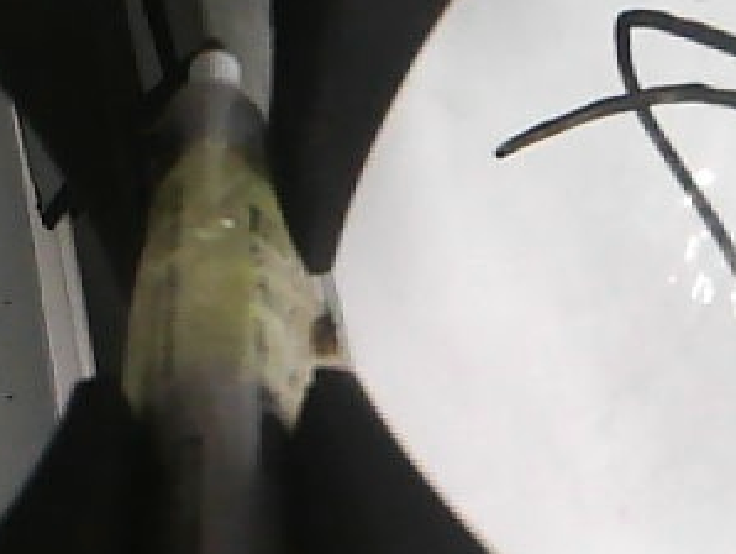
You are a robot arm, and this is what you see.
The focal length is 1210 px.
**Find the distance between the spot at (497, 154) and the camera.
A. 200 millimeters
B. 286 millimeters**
B. 286 millimeters

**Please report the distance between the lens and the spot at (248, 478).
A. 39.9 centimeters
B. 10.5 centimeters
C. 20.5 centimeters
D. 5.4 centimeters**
B. 10.5 centimeters

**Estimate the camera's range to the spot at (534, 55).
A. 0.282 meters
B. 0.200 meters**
A. 0.282 meters

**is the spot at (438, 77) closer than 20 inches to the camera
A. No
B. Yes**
B. Yes

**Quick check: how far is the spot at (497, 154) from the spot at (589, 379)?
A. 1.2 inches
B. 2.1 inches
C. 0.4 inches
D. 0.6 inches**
B. 2.1 inches

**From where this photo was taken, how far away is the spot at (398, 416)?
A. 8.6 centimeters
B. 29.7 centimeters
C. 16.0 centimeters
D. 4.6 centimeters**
B. 29.7 centimeters

